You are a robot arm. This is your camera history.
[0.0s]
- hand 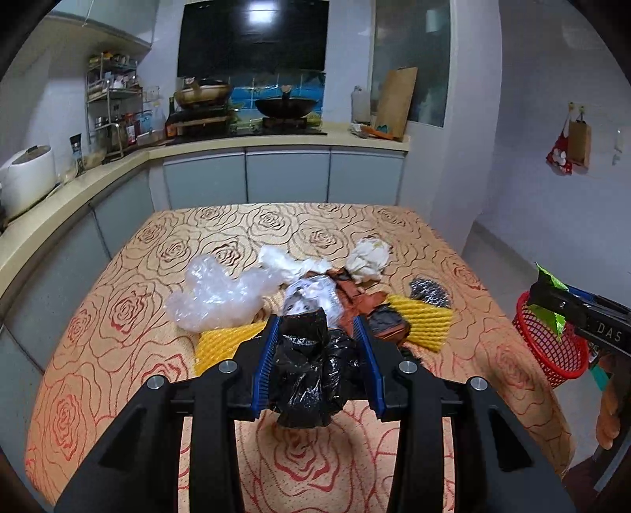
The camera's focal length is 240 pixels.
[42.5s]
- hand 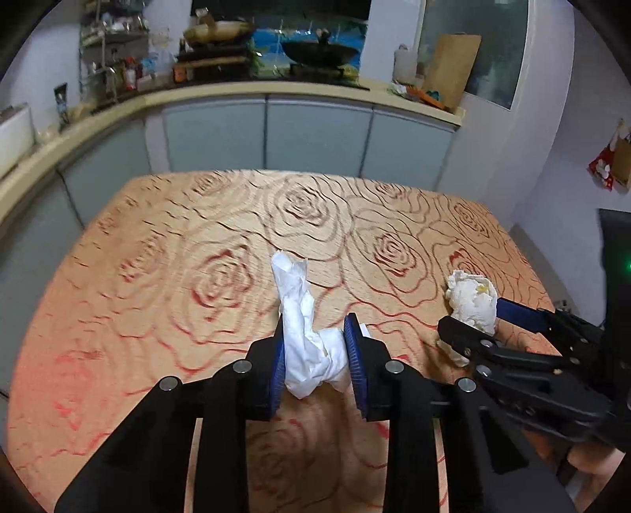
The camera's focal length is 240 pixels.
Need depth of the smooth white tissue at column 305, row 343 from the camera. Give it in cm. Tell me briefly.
Maybe 10.8 cm.

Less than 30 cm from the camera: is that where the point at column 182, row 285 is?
Yes

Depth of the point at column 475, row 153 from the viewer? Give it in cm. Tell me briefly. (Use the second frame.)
Around 69.8 cm.

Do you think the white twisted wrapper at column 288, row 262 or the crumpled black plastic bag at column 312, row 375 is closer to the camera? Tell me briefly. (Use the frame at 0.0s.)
Going with the crumpled black plastic bag.

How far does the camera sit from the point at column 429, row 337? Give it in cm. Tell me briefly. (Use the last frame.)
Its depth is about 17.9 cm.

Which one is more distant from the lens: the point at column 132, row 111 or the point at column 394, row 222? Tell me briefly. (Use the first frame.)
The point at column 132, row 111 is farther.

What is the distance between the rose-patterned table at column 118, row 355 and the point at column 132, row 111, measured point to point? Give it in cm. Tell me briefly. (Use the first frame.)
My estimate is 147.5 cm.

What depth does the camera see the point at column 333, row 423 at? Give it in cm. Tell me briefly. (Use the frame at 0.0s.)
The camera is 17.6 cm from the point at column 333, row 423.

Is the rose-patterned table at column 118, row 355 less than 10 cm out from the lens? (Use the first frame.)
No

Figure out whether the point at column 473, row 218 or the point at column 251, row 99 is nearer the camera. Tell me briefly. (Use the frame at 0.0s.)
I'd say the point at column 473, row 218.

